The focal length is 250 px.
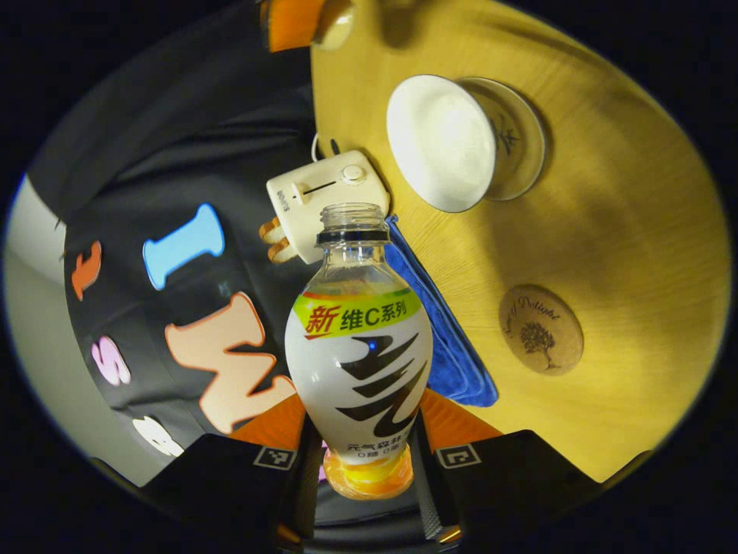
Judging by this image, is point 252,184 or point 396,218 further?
point 252,184

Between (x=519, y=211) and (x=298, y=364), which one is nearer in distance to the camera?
(x=298, y=364)

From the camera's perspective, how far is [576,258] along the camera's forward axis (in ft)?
0.405

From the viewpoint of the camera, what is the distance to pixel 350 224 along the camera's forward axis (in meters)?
0.094

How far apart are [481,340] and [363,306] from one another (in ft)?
0.938

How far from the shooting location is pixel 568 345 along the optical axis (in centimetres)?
15.0

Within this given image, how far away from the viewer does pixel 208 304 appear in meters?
0.592

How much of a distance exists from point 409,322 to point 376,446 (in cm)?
6.8

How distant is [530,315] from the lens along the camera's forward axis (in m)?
0.191

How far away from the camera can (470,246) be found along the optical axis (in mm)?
252

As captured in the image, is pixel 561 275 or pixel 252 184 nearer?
pixel 561 275

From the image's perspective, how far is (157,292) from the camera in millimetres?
562

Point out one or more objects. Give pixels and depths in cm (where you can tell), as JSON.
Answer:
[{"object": "round cork coaster", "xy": [541, 330], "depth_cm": 18.0}, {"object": "toaster", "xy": [324, 201], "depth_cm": 35.3}, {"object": "uncapped water bottle", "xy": [357, 362]}, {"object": "teacup", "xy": [441, 141]}]

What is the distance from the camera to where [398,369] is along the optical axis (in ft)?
0.260

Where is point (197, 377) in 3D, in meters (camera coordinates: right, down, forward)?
(-0.506, 0.332, 0.540)

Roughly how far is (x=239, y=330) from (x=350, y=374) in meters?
0.635

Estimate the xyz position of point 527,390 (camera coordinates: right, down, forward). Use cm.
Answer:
(19.7, 15.8, 22.9)
